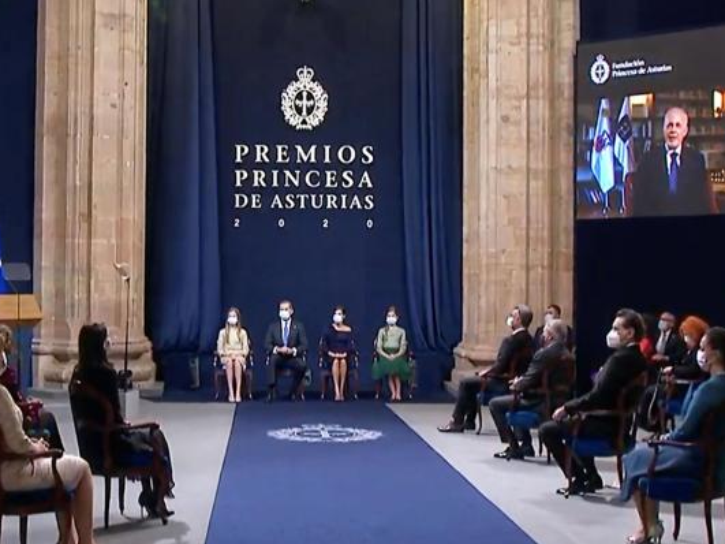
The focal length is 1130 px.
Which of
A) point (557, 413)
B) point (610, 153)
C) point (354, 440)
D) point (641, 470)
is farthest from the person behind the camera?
point (610, 153)

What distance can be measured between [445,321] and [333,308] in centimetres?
135

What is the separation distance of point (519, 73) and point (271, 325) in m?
3.93

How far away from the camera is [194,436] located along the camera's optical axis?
30.5ft

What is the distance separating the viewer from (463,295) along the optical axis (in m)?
13.4

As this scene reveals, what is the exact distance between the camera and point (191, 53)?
13.2 metres

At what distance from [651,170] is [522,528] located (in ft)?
20.7

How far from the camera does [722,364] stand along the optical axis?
532cm

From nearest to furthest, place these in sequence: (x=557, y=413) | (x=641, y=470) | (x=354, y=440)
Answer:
(x=641, y=470)
(x=557, y=413)
(x=354, y=440)

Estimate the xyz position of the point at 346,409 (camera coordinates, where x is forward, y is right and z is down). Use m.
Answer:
(11.48, -0.17, 1.40)

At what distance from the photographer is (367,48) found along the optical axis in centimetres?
1370

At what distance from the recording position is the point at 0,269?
441 inches

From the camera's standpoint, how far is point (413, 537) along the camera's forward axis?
224 inches

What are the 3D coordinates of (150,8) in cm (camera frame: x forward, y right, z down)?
(1318, -250, -311)

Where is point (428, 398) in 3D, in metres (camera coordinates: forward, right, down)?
(12.57, 0.72, 1.40)

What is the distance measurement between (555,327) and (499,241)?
195 inches

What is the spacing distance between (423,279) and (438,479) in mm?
6207

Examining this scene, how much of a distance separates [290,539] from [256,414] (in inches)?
209

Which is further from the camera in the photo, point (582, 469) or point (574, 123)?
point (574, 123)

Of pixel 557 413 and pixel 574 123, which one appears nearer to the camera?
pixel 557 413

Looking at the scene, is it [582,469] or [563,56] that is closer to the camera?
[582,469]

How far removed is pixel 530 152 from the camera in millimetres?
12653

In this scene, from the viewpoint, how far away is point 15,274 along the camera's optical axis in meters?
11.1
